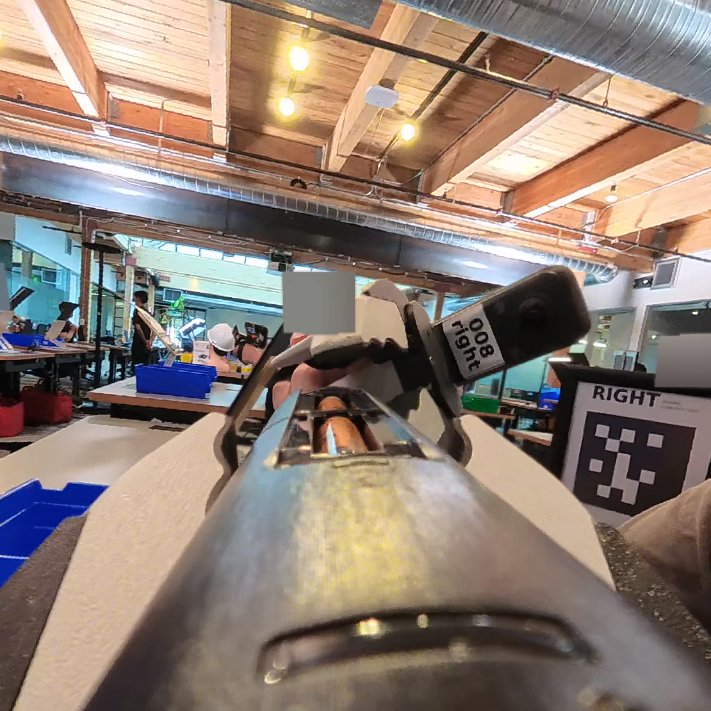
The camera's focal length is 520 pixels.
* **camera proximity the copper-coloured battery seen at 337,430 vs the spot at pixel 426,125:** copper-coloured battery seen at 337,430
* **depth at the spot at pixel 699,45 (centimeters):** 274.7
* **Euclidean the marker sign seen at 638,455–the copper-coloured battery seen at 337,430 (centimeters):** 81.4
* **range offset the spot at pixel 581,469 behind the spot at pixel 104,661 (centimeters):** 77.4
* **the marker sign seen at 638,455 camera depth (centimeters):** 77.7
